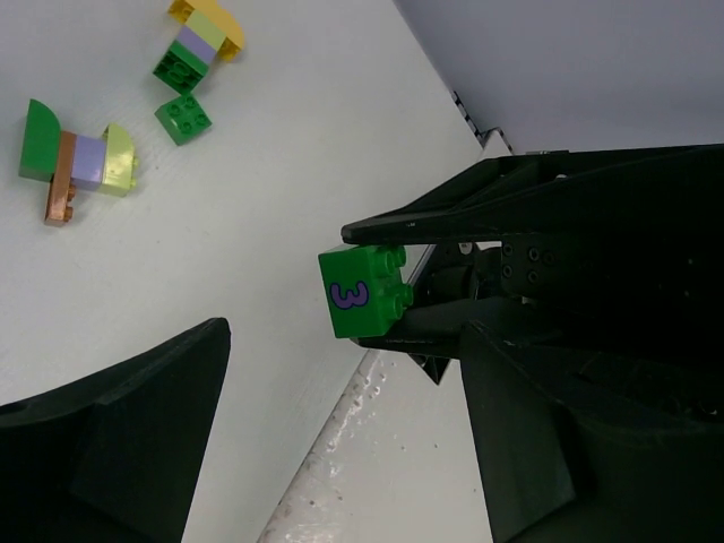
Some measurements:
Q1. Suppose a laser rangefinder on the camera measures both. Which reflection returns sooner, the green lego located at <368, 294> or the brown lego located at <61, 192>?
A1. the green lego

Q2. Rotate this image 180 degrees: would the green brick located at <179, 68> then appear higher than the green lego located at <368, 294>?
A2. no

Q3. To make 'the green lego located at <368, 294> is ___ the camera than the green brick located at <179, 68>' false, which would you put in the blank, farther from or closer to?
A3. farther from

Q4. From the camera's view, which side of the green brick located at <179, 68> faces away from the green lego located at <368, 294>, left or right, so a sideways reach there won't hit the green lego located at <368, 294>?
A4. left

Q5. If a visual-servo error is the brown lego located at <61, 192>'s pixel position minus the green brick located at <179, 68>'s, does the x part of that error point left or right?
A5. left

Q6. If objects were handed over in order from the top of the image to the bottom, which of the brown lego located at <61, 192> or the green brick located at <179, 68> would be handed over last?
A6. the brown lego

